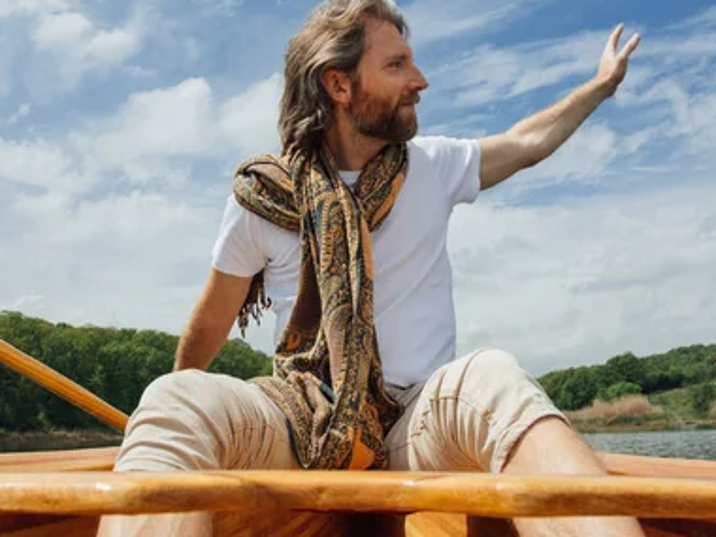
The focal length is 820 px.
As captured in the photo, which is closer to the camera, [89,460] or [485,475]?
[485,475]

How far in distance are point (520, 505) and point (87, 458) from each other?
4.94ft

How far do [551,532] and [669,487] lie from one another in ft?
1.06

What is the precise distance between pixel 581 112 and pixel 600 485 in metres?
1.66

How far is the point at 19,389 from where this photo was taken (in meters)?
43.7

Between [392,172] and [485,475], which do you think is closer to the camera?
[485,475]

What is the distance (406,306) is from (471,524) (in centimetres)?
59

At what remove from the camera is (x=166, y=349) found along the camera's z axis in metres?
59.2

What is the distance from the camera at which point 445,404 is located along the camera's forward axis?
54.0 inches

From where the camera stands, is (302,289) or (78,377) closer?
(302,289)

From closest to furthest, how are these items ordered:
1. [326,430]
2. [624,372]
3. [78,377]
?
[326,430]
[78,377]
[624,372]

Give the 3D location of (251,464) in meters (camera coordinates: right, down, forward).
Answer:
(-0.18, 0.34, 1.41)

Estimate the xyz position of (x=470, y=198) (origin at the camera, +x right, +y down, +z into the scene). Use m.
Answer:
(0.27, -0.17, 1.98)

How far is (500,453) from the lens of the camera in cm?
122

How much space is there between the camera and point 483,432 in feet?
4.21

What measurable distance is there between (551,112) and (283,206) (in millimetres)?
837

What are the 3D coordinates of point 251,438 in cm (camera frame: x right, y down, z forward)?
(-18, 29, 139)

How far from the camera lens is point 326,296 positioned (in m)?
1.62

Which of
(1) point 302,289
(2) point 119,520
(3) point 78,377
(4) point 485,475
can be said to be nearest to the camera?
(4) point 485,475

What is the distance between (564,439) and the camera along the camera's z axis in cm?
116

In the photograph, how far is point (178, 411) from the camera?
126 centimetres

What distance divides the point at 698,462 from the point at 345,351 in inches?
31.2

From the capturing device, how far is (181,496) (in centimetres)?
73
